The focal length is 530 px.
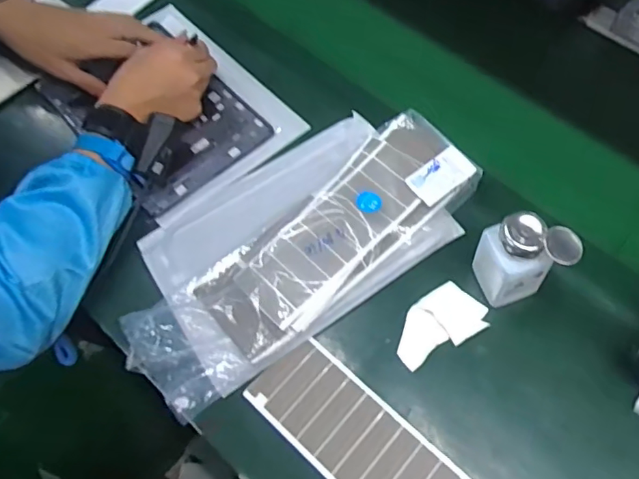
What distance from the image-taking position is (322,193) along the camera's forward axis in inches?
22.13

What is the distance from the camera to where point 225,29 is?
2.356 ft

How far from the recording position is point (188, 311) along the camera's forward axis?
539 mm

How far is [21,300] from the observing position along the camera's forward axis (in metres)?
0.507

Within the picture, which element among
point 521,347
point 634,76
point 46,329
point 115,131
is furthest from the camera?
point 634,76

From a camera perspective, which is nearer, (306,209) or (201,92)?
(306,209)

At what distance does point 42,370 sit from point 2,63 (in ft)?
1.277

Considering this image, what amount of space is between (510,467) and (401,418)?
0.337 feet

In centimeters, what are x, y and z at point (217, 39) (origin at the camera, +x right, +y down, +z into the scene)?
(-12.7, -26.0, 71.0)

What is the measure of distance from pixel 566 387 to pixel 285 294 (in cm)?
27.3

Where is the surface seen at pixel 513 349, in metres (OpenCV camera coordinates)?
(0.186, 0.105, 0.481)

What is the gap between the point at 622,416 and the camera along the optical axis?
43.5 centimetres

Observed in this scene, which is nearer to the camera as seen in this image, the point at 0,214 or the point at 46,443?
the point at 0,214

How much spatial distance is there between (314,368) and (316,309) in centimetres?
5.5

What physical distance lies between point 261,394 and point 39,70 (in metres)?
0.495

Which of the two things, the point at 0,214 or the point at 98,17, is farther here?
the point at 98,17

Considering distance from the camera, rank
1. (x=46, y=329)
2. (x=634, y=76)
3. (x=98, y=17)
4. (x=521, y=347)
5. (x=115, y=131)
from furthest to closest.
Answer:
(x=634, y=76)
(x=98, y=17)
(x=115, y=131)
(x=46, y=329)
(x=521, y=347)

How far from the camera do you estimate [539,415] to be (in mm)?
454

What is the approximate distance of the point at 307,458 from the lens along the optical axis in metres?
0.464

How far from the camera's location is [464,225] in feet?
1.776

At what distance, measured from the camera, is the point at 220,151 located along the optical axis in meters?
0.625

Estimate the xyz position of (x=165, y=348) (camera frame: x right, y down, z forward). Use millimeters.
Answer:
(-134, 98, 503)

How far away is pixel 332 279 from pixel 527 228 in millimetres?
192
